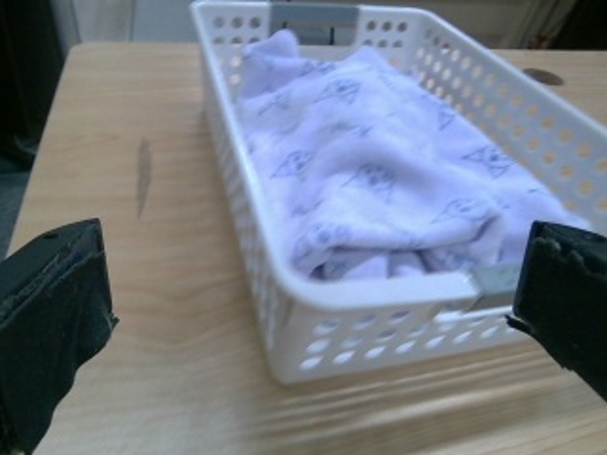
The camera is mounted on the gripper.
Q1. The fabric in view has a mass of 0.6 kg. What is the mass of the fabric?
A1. The fabric has a mass of 0.6 kg.

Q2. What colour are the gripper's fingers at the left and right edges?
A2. The gripper's fingers are black.

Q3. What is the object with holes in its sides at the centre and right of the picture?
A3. A plastic basket

Q4. How far away does the cloth at <380, 181> sit from the point where this was shot (m)? Use a full sentence.
A4. The cloth at <380, 181> has a depth from the camera of 0.233 m.

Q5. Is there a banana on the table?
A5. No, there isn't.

